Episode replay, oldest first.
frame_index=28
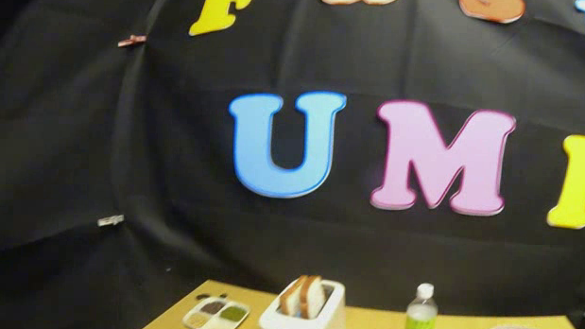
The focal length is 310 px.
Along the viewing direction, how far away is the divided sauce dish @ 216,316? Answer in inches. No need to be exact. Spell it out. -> Twenty-nine inches
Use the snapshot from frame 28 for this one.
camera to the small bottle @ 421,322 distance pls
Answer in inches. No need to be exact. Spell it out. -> Nineteen inches
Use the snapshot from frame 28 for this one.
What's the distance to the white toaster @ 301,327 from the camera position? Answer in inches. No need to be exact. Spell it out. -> Eighteen inches
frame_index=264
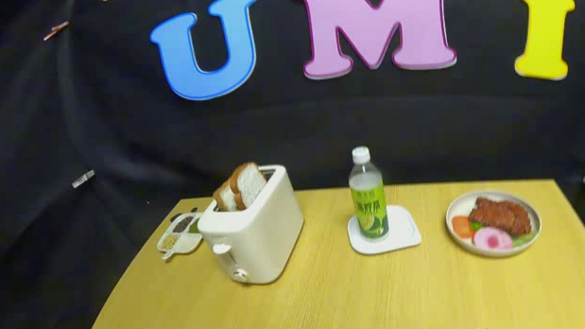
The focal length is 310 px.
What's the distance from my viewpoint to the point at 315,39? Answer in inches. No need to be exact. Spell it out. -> Twenty-seven inches
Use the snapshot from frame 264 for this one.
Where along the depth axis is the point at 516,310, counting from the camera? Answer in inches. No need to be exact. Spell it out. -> Twelve inches
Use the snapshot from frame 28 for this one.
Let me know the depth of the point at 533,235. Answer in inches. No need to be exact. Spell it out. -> Twenty-five inches
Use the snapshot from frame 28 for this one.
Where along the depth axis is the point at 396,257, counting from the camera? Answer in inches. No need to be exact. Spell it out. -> Thirty-one inches
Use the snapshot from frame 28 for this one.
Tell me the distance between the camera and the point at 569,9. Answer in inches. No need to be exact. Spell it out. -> Twenty-two inches
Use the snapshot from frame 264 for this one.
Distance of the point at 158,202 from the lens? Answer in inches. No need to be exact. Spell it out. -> Forty-five inches
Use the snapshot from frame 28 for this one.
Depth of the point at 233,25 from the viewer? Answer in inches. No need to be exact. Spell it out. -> Thirty-six inches
